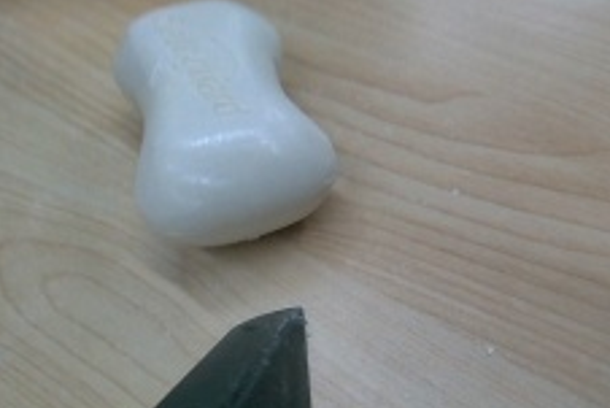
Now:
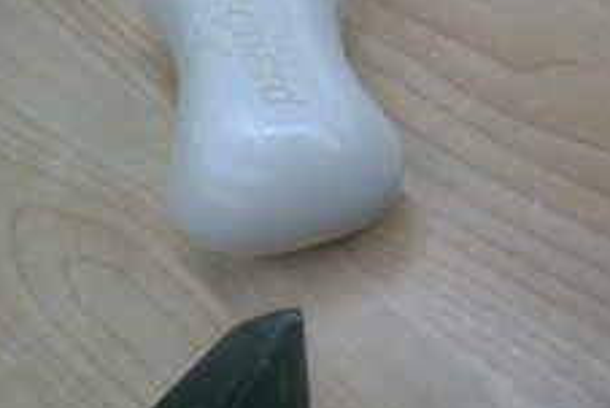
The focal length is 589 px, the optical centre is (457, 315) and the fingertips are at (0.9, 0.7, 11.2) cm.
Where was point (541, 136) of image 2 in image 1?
[452, 145]
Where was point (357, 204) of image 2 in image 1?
[299, 190]
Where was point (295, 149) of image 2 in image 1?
[243, 145]
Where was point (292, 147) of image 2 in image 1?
[241, 143]
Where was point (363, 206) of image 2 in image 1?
[304, 193]
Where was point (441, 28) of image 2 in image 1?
[363, 80]
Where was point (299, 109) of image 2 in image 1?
[245, 117]
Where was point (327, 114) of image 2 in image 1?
[268, 120]
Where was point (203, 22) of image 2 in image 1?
[164, 69]
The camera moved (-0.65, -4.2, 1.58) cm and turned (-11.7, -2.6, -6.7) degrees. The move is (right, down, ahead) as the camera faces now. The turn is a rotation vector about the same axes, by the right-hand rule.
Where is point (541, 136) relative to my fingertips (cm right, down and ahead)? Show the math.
Match in image 1: (452, 145)
Lens distortion: small
Without the rotation = (452, 145) rotated by (11.7, 2.6, 6.7) degrees = (509, 7)
Disparity in y = 7 - 136 = -129 px
Pixels from centre = 7 - 315 = -308 px
Depth = (focal length · move down - pixels from centre · move ahead) / disparity = (589 · (-4.2) - (-308) · 1.58) / (-129) = (-2473.8 - (-486.64)) / (-129) = -1987.16 / (-129) = 15.4 cm
Right of the camera = (x - centre x) · depth / focal length = (541 - 457) · 15.4 / 589 = 2.2 cm
Down from the camera = (y - centre y) · depth / focal length = (136 - 315) · 15.4 / 589 = -4.7 cm
From the fingertips = (right, down, depth) - fingertips = (2.2, -4.7, 15.4) - (0.9, 0.7, 11.2) = (1.3, -5.4, 4.2) cm
If I closed now, would that point be between the fingertips? no
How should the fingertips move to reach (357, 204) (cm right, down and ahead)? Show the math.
Match in image 1: (299, 190)
Lens distortion: small
Without the rotation = (299, 190) rotated by (11.7, 2.6, 6.7) degrees = (341, 41)
Disparity in y = 41 - 204 = -163 px
Pixels from centre = 41 - 315 = -274 px
Depth = (focal length · move down - pixels from centre · move ahead) / disparity = (589 · (-4.2) - (-274) · 1.58) / (-163) = (-2473.8 - (-432.92)) / (-163) = -2040.88 / (-163) = 12.5 cm
Right of the camera = (x - centre x) · depth / focal length = (357 - 457) · 12.5 / 589 = -2.1 cm
Down from the camera = (y - centre y) · depth / focal length = (204 - 315) · 12.5 / 589 = -2.4 cm
From the fingertips = (right, down, depth) - fingertips = (-2.1, -2.4, 12.5) - (0.9, 0.7, 11.2) = (-3.0, -3.1, 1.3) cm
If I closed now, would that point be between the fingertips? no
